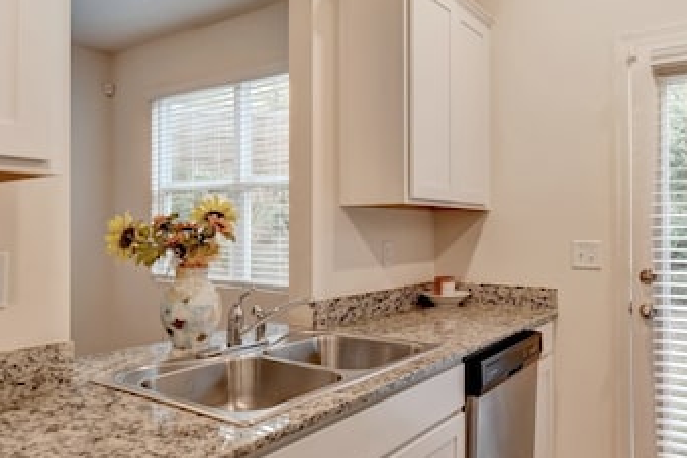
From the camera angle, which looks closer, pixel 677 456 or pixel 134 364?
pixel 134 364

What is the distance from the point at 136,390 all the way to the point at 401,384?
65 cm

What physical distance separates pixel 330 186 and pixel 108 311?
9.34ft

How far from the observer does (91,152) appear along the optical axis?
440cm

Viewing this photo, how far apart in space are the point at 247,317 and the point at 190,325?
0.23 metres

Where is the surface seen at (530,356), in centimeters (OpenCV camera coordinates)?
(73, 50, 227)

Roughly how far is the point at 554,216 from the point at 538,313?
451mm

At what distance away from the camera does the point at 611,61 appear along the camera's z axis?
8.14ft

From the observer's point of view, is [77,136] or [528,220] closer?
[528,220]

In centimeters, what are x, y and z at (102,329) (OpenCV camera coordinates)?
(-181, 75, 440)

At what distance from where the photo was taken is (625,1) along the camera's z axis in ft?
8.10

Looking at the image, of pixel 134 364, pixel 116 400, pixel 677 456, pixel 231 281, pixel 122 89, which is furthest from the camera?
pixel 122 89

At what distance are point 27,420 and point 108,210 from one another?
361cm

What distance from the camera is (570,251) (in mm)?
2586

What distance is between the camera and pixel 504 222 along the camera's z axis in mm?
2779

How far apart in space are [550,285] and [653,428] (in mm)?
701

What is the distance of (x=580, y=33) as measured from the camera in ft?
8.44

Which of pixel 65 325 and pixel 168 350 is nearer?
pixel 65 325

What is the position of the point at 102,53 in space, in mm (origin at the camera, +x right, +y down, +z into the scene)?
(-1841, -1346, 4451)

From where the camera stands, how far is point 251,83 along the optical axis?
372 centimetres

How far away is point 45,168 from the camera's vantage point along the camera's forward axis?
3.75 ft

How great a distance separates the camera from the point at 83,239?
14.3 feet

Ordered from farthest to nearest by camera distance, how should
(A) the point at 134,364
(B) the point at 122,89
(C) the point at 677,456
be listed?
1. (B) the point at 122,89
2. (C) the point at 677,456
3. (A) the point at 134,364
